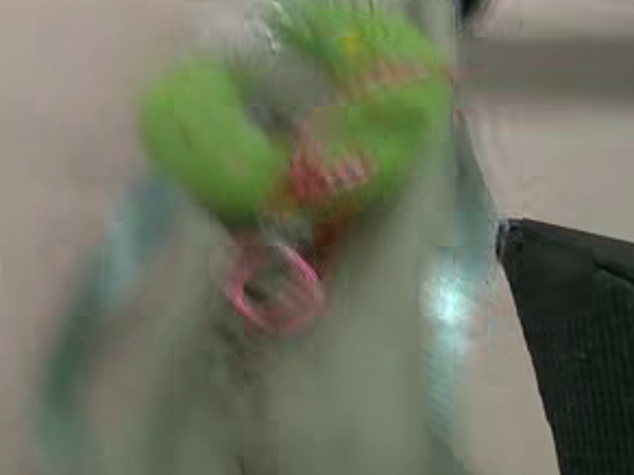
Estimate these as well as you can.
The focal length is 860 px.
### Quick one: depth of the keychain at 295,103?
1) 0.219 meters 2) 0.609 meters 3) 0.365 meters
1

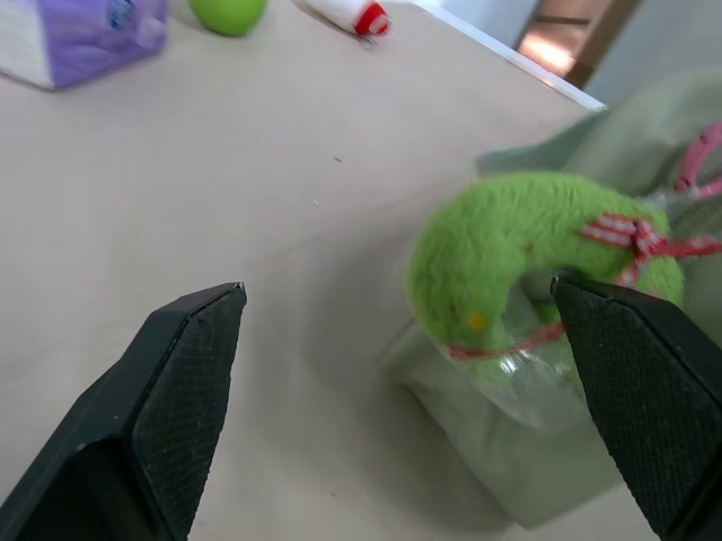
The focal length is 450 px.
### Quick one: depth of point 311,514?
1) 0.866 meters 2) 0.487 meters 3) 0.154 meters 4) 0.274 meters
3

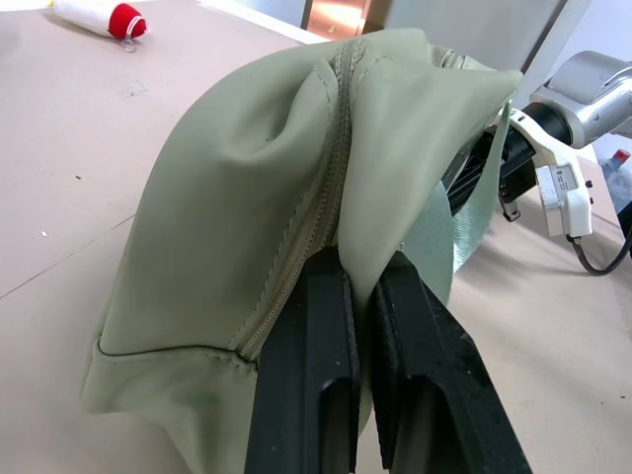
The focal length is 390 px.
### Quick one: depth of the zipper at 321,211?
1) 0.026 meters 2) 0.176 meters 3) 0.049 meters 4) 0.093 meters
4

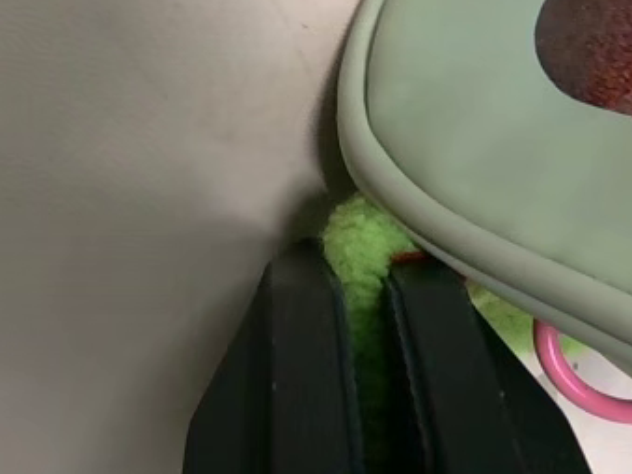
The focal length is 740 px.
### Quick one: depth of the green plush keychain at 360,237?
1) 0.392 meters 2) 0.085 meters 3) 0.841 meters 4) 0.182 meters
2

